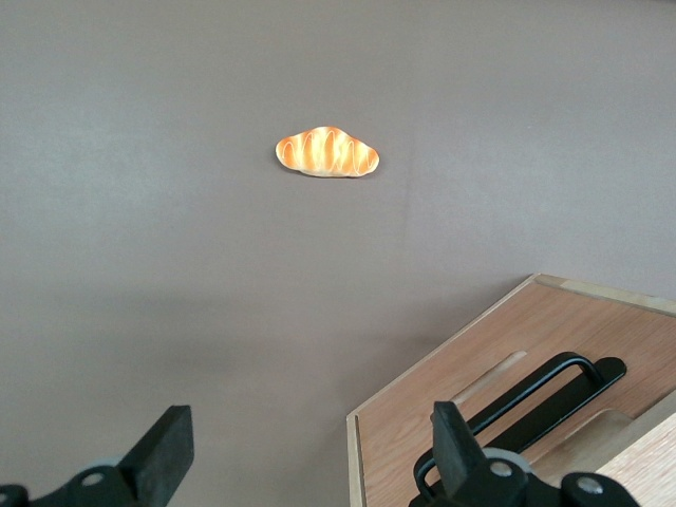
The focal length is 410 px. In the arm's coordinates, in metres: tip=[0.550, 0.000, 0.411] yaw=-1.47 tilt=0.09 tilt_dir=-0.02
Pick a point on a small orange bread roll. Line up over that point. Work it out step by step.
Small orange bread roll: at (329, 153)
Spot straight below the gripper: (327, 275)
Offset right in the image ~ 0.005 m
Offset up in the image ~ 0.157 m
Image right, in the arm's axes = (cos(yaw), sin(yaw)) = (cos(-1.47), sin(-1.47)) = (0.101, -0.995)
Image up, in the arm's axes = (-sin(yaw), cos(yaw)) = (0.995, 0.101)
Move = offset right * image right + offset up * image up = 0.005 * (0.101, -0.995) + 0.157 * (0.995, 0.101) = (0.157, 0.011) m
Goal = tip + move = (0.550, 0.000) + (0.157, 0.011) = (0.707, 0.011) m
Distance to move = sqrt(0.157**2 + 0.011**2) = 0.157 m
Already lined up (within 0.02 m)? 0.157 >= 0.02, so no
